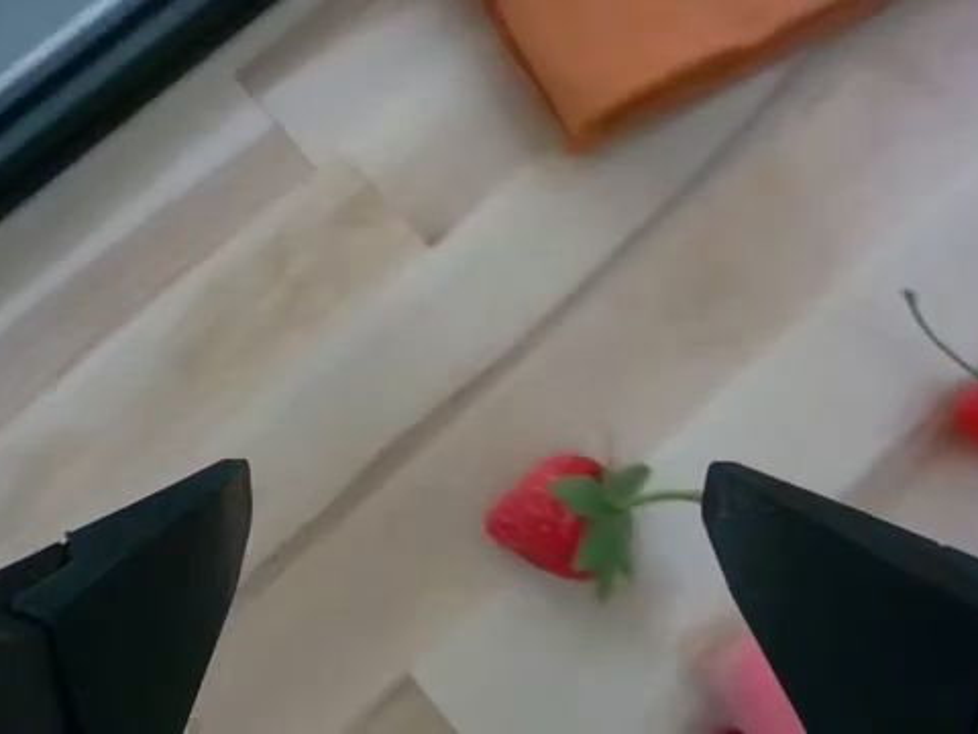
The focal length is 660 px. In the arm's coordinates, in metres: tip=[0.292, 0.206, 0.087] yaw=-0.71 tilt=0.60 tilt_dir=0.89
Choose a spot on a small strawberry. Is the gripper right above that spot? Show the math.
Small strawberry: at (557, 518)
Going straight down, the gripper lands at: (464, 513)
Gap right in the picture ≈ 0.022 m
Gap up in the picture ≈ -0.002 m
Picture right, in the arm's axes = (cos(yaw), sin(yaw)) = (cos(-0.71), sin(-0.71)) = (0.758, -0.652)
Picture up, in the arm's axes = (-sin(yaw), cos(yaw)) = (0.652, 0.758)
Move = gap right · picture right + gap up · picture up = 0.022 · (0.758, -0.652) + (-0.002) · (0.652, 0.758) = (0.015, -0.016) m
Target = tip + move = (0.292, 0.206) + (0.015, -0.016) = (0.307, 0.190) m
Distance to move = √(0.015² + (-0.016)²) = 0.022 m
Lined up (within 0.02 m)? 0.022 ≥ 0.02, so no
